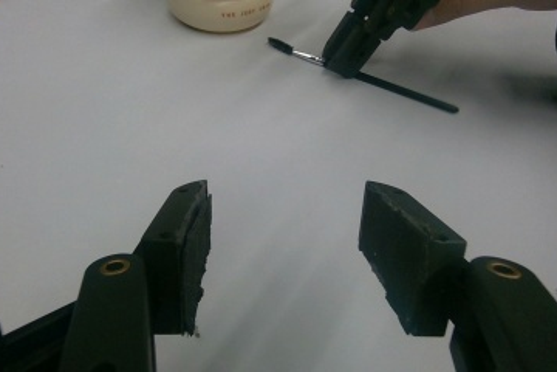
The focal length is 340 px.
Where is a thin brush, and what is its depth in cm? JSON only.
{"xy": [276, 42], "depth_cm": 30.3}
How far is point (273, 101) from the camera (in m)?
0.259
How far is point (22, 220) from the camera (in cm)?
18.7
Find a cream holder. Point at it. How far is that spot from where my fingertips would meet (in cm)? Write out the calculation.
Where the fingertips would meet: at (285, 208), depth ≈ 11.4 cm
Cream holder: at (214, 16), depth ≈ 29.3 cm
Ahead = object depth - fingertip depth = 29.3 - 11.4 = 17.9 cm
Right of the fingertips ≈ -4.7 cm
Down from the fingertips ≈ -15.6 cm
Straight-line distance = √(ahead² + right² + down²) = √(17.9² + (-4.7)² + (-15.6)²) = 24.2 cm
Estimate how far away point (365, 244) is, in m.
0.097
